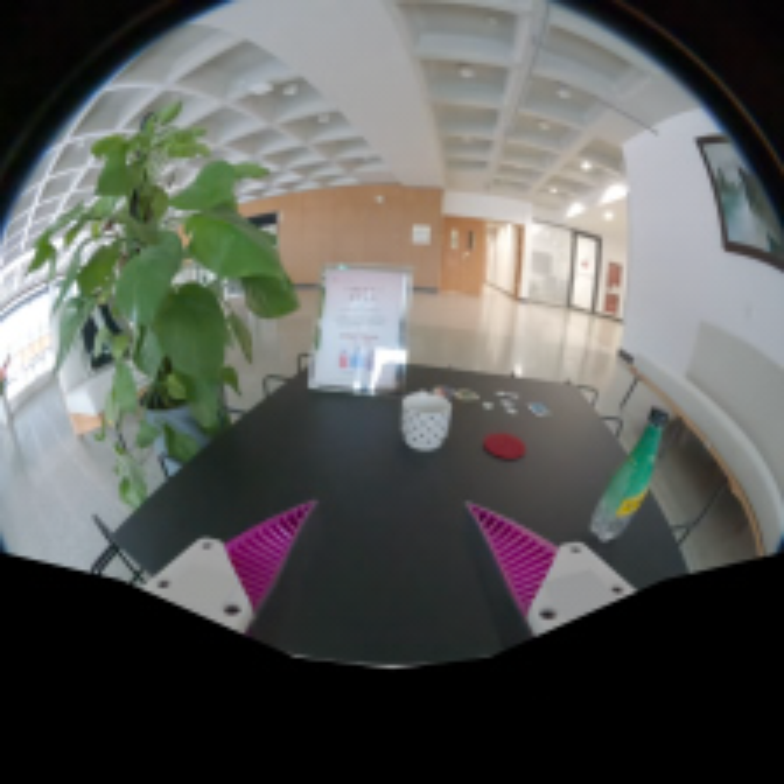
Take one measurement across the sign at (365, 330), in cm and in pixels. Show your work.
Physical span ≈ 21.8 cm
Edge pixels: (320, 326), (403, 334)
Apparent span = √((403 - 320)² + (334 - 326)²) = 83 px
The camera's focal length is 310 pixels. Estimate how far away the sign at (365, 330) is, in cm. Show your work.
Distance from the camera = focal length × physical span / apparent span = 310 × 21.8 / 83 = 81.4 cm
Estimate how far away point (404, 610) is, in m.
0.26
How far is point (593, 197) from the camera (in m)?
4.14
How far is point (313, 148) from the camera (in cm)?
392.2
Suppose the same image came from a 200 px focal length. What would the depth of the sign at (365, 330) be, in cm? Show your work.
Distance from the camera = focal length × physical span / apparent span = 200 × 21.8 / 83 = 52.5 cm
